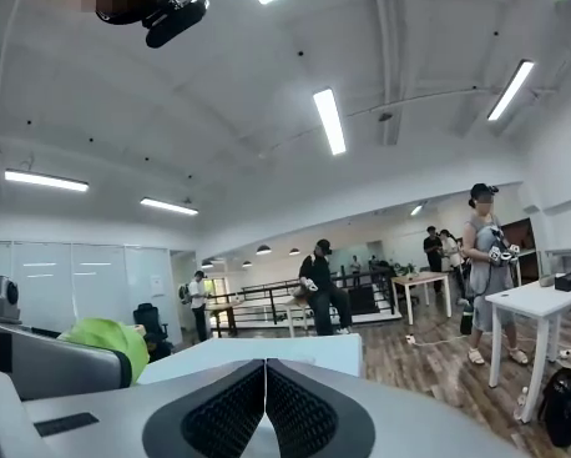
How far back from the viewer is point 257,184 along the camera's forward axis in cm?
432.0

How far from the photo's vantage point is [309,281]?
8.273 ft

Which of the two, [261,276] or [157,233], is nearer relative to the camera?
[157,233]

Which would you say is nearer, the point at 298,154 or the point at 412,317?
the point at 412,317

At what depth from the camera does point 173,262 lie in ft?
14.665

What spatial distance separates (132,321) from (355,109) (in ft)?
17.119

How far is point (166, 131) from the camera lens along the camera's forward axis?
8.110ft

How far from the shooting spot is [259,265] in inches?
241.44

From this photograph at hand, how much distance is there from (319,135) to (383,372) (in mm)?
3710

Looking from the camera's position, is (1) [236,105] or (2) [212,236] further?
(2) [212,236]

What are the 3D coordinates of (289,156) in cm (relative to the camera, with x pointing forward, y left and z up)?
(384.8, -9.7, 148.3)

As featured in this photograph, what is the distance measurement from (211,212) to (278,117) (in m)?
2.951

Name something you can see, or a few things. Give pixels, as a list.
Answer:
- cabbage (107, 341)

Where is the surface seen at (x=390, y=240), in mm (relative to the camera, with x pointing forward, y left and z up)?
(5545, -3291, -263)

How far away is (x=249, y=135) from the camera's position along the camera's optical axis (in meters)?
3.080

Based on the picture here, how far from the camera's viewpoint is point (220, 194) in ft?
15.034

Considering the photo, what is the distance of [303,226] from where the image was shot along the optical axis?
3.801 metres

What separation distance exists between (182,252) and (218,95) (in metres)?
3.597
